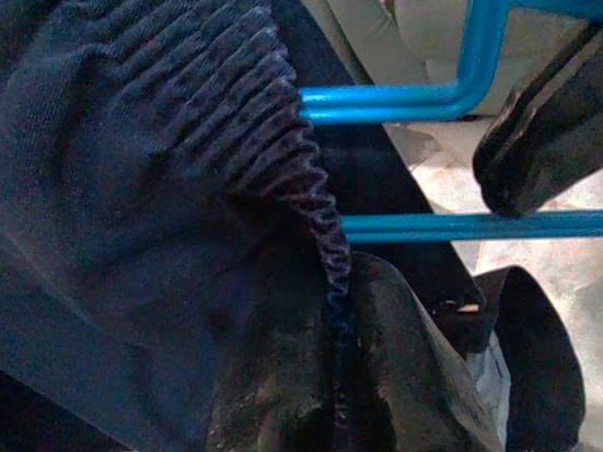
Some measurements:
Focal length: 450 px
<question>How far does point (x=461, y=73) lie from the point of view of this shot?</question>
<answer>~0.093m</answer>
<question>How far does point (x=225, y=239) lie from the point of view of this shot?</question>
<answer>~0.092m</answer>
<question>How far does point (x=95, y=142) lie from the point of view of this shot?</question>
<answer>~0.078m</answer>
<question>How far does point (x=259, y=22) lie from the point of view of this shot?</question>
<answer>~0.075m</answer>
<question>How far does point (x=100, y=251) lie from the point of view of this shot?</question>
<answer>~0.086m</answer>
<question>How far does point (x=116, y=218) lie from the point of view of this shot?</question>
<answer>~0.084m</answer>
